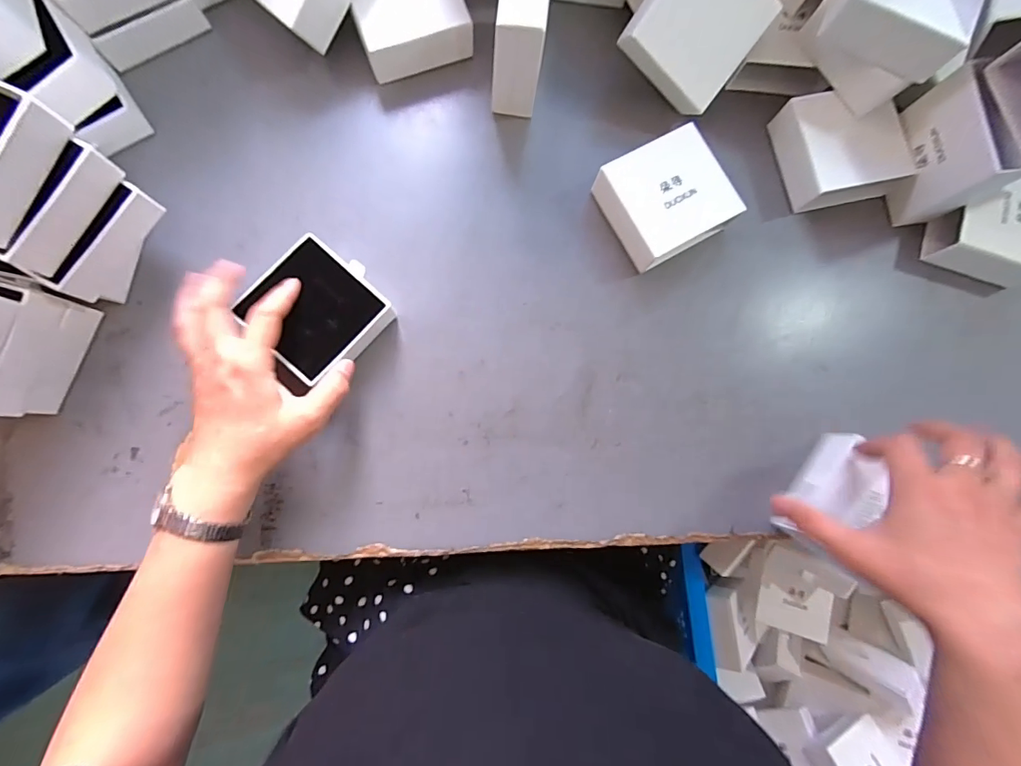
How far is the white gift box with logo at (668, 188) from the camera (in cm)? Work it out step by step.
Endpoints: (610, 227), (718, 162)
True size: about 11.0 cm
Apparent size = sqrt((718 - 610)^2 + (227 - 162)^2) = 126 px
Focal length: about 450 px
Distance = focal length * true size / apparent size = 450 * 11.0 / 126 = 39.3 cm
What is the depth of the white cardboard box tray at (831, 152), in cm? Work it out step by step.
Endpoints: (776, 160), (904, 134)
True size: about 11.8 cm
Apparent size = sqrt((904 - 776)^2 + (160 - 134)^2) = 131 px
Distance = focal length * true size / apparent size = 450 * 11.8 / 131 = 40.5 cm
